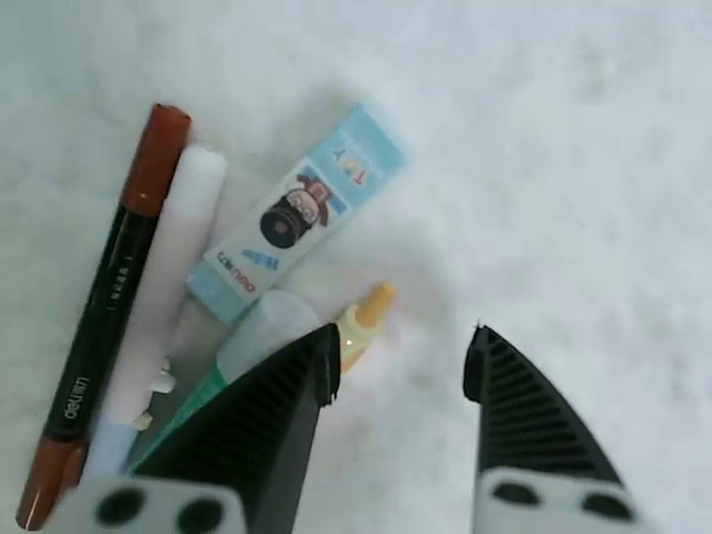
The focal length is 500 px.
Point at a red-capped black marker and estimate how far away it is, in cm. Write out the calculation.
Pixel: (112, 302)
Opposite edges: (83, 313), (124, 326)
Size in pixels = sqrt((124 - 83)^2 + (326 - 313)^2) = 43 px
Actual size: about 1.2 cm
Distance from the camera = focal length * actual size / size in pixels = 500 * 1.2 / 43 = 14.0 cm
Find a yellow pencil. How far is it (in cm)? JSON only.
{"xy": [367, 317], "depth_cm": 14.8}
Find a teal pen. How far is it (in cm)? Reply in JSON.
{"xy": [239, 346], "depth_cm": 14.7}
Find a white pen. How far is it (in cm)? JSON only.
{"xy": [161, 279], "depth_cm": 14.2}
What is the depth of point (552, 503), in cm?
7.3
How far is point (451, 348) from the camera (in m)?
0.153
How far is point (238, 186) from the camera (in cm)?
14.1
